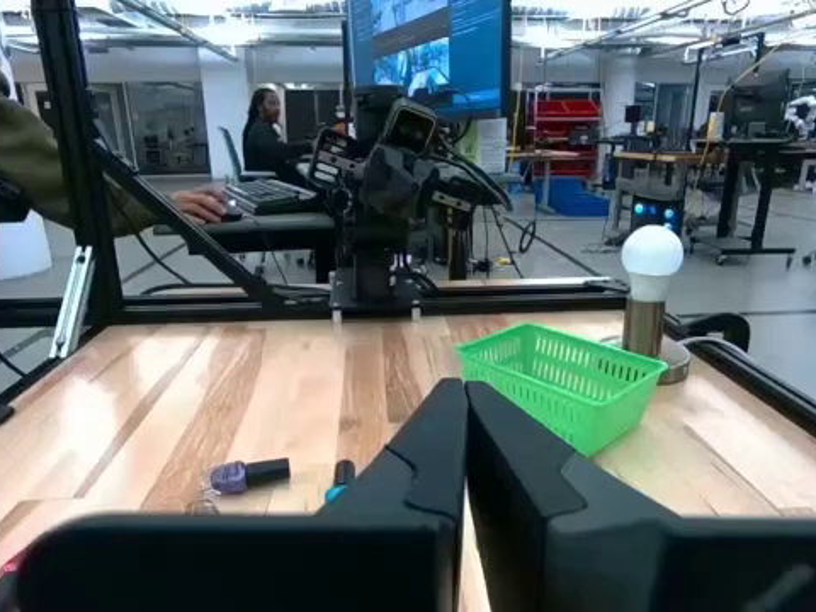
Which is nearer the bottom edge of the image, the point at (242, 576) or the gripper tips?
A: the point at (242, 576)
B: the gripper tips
A
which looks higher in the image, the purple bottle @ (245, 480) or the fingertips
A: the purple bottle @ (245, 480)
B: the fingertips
B
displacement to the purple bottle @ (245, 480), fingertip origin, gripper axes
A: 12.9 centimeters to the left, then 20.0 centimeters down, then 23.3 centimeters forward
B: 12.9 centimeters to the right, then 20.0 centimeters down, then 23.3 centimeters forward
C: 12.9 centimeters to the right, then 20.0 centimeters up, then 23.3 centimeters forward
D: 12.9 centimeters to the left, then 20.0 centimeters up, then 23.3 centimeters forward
A
